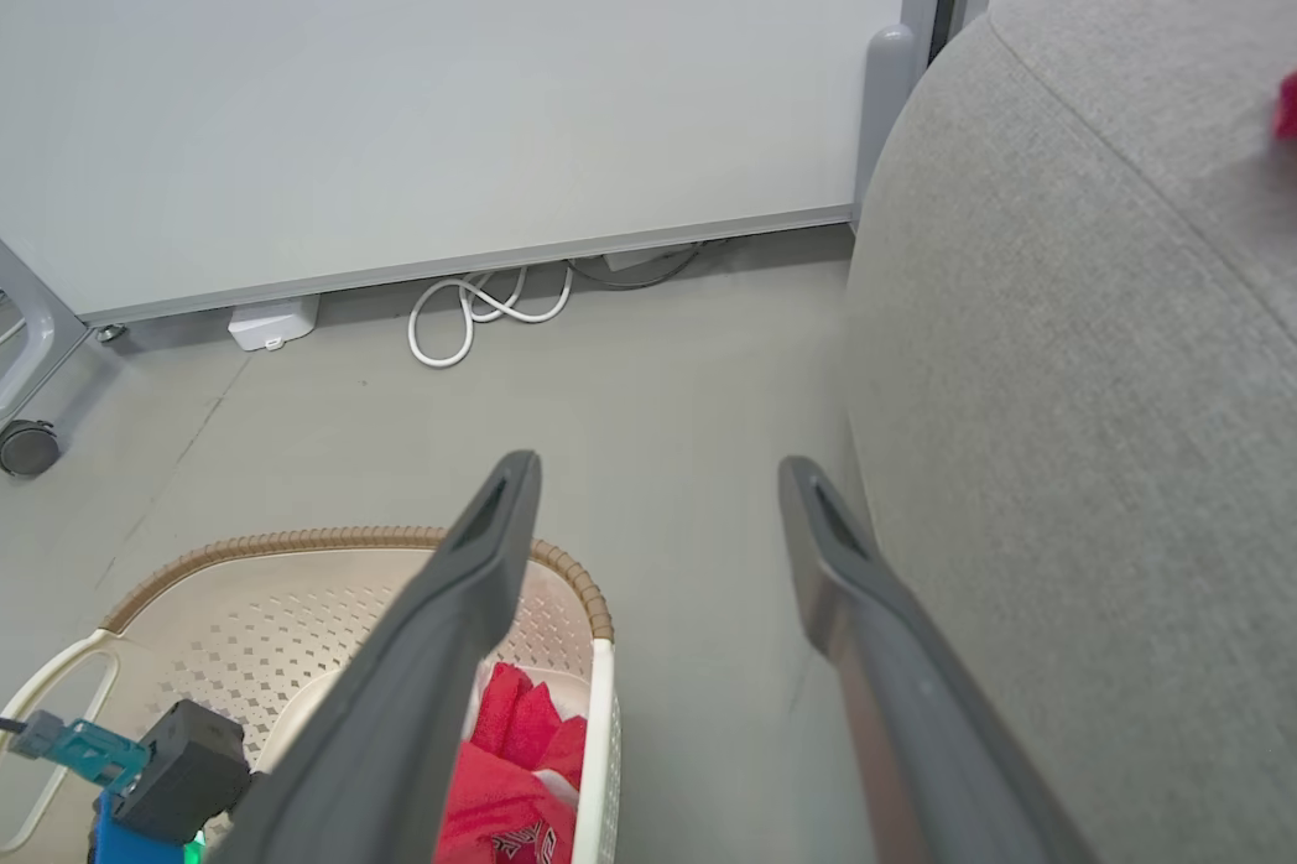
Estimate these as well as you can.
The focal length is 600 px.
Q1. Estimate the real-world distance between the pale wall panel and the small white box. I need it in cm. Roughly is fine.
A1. The small white box lies at a distance from the pale wall panel of about 31 centimeters.

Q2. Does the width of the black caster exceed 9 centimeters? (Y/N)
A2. N

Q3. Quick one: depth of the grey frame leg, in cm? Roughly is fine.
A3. From the viewpoint of this photo, the grey frame leg is 67 centimeters away.

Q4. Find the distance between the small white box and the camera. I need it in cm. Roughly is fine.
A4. The distance from the camera to the small white box is 73 centimeters.

